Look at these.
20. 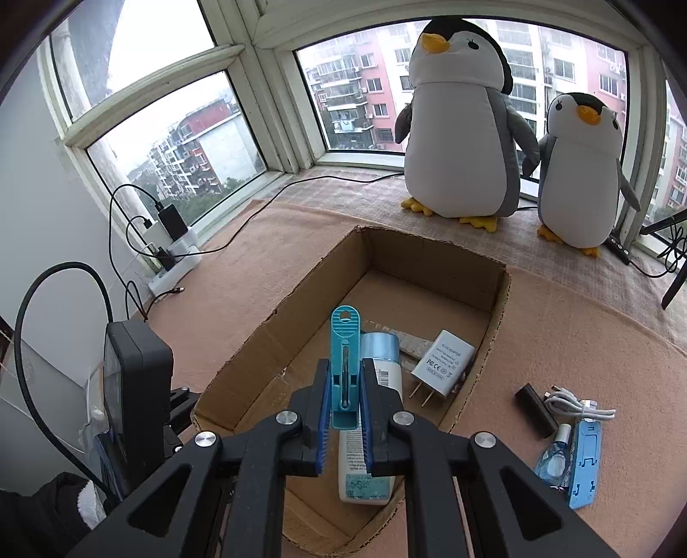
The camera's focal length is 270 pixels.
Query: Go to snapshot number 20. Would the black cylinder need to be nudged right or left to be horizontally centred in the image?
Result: left
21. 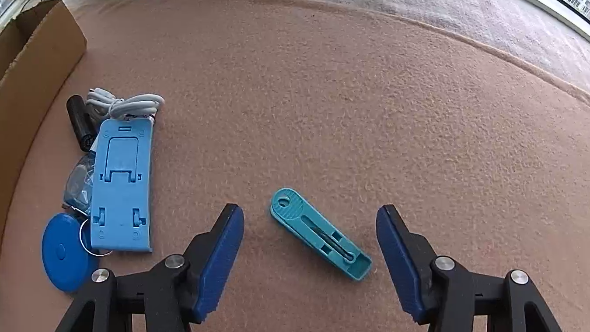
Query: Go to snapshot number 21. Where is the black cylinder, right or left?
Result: left
